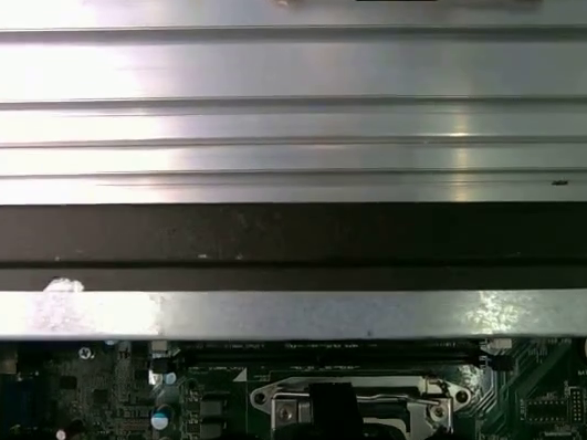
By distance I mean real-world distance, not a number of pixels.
Question: Could you work out the distance between pixel (196, 108) and pixel (166, 128)?
Answer: 2 cm.

Question: How far back from the lens is pixel (578, 194)?
Answer: 24 cm.

Question: Determine whether pixel (334, 40) or pixel (525, 428) is closer to the camera.
Answer: Pixel (525, 428).

Question: I want to know how far pixel (196, 108) is from the camera.
Answer: 24 cm.

Question: What's the length of the vector from pixel (525, 428) to pixel (578, 194)?
Answer: 13 cm.

Question: Distance of pixel (166, 128) from the lens?
Answer: 24 cm.

Question: How far does the camera sit from pixel (80, 102)?
Answer: 24 cm.

Question: What's the distance from my viewpoint to pixel (407, 24)?
Answer: 24 cm.

